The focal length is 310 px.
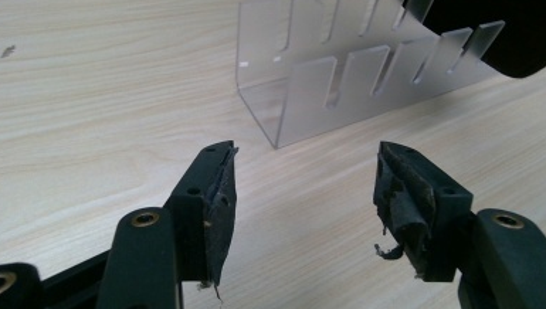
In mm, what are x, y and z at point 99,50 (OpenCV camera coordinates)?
(-139, -84, 249)

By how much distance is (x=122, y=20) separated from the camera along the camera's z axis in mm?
278

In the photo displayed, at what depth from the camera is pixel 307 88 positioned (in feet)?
0.55

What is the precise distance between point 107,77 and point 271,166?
14.3 centimetres

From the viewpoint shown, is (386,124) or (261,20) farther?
(386,124)

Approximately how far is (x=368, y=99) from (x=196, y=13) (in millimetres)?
195

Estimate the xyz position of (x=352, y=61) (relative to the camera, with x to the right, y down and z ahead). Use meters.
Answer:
(0.044, -0.051, 0.168)

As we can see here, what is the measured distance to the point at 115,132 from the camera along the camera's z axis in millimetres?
201

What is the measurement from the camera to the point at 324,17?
22.0cm

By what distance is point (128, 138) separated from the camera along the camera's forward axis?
0.654ft

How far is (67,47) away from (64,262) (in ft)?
0.59

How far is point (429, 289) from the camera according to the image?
16.3 centimetres

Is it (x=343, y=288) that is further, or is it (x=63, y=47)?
(x=63, y=47)

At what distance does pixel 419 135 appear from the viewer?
9.24 inches

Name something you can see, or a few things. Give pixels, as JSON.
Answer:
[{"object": "clear acrylic rack", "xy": [349, 80]}]

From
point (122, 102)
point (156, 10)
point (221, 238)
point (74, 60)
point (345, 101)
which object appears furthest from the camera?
point (156, 10)

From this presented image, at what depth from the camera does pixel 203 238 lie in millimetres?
75
